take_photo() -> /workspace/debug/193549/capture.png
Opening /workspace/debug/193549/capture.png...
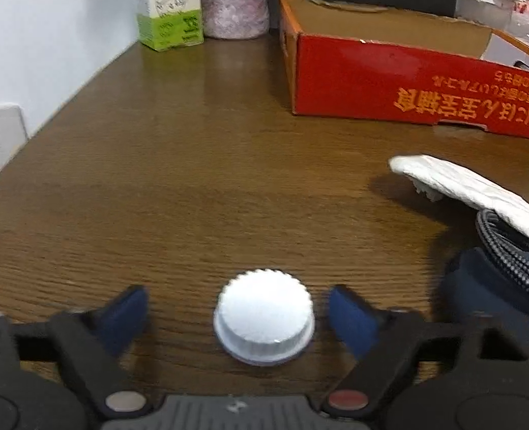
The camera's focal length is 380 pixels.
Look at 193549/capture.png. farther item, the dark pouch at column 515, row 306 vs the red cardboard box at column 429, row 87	red cardboard box
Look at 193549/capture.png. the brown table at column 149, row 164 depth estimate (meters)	0.251
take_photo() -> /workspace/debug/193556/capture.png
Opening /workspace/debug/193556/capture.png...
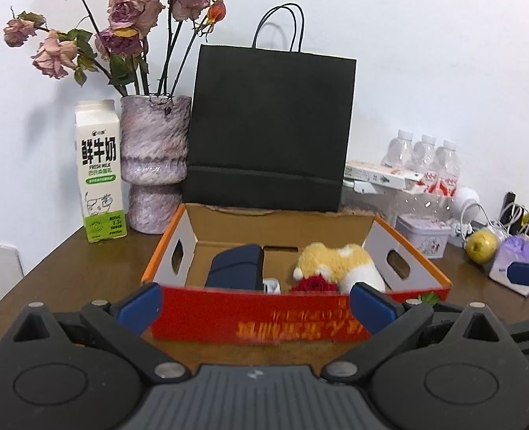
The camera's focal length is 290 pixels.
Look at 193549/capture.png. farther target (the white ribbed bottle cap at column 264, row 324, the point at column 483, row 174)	point at column 483, row 174
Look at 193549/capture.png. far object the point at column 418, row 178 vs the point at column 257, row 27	point at column 257, row 27
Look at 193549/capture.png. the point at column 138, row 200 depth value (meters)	0.221
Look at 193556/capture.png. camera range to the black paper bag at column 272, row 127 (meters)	0.442
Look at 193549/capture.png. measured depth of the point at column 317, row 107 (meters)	0.304
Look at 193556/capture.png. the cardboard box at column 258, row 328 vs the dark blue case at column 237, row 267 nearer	cardboard box
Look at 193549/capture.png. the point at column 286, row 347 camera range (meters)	0.142
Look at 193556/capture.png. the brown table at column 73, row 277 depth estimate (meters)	0.336
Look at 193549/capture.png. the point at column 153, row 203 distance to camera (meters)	0.219
